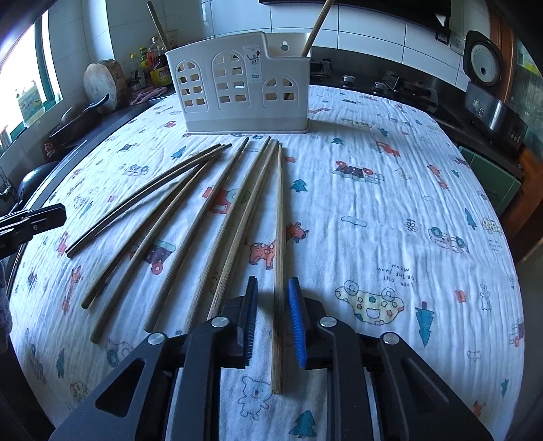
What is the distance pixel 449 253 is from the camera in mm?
135

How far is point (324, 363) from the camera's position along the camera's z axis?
0.062 m

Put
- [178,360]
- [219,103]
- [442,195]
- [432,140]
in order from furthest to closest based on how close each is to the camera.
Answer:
[432,140], [219,103], [442,195], [178,360]

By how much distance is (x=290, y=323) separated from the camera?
11.7cm

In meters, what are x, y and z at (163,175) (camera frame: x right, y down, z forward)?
(-0.122, -0.063, 0.211)

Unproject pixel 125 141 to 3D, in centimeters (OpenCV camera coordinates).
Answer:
(-29.7, -18.2, 32.2)

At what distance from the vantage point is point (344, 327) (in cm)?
7.0

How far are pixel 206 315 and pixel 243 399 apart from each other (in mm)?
58

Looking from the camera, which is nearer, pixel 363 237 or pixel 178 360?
pixel 178 360

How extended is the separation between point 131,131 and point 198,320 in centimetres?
45.8

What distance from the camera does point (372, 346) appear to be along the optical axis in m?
0.065

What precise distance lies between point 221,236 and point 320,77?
76.0 cm

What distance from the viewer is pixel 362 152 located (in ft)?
0.749

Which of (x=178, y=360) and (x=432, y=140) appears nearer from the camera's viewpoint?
(x=178, y=360)

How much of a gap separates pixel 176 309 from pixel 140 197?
13.7cm

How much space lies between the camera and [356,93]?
42.0 centimetres

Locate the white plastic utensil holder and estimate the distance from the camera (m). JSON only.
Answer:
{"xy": [238, 92], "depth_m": 0.222}

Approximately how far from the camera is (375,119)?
0.992ft

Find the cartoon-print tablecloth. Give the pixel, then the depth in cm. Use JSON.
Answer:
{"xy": [390, 210], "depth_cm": 16.8}
